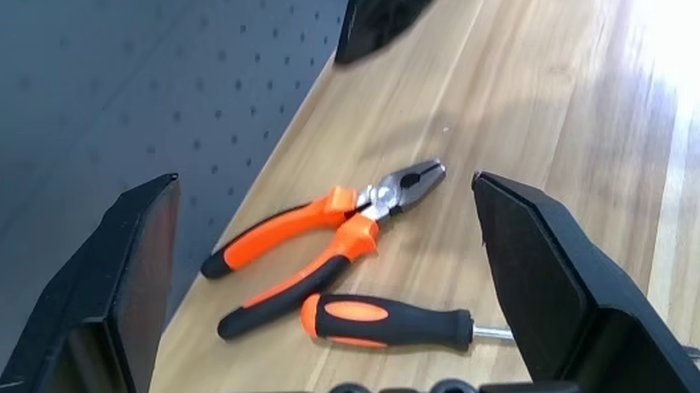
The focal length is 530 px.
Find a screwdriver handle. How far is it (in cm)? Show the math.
Position in the image: (363, 320)
Endpoints: (301, 315), (472, 331)
Apparent size = √((472 - 301)² + (331 - 315)²) = 172 px
True size ≈ 8.5 cm
Depth = focal length · true size / apparent size = 530 · 8.5 / 172 = 26.2 cm
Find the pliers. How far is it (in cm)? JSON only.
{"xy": [355, 213], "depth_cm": 31.2}
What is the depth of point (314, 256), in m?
0.317
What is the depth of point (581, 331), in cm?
8.5
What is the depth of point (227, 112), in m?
0.311
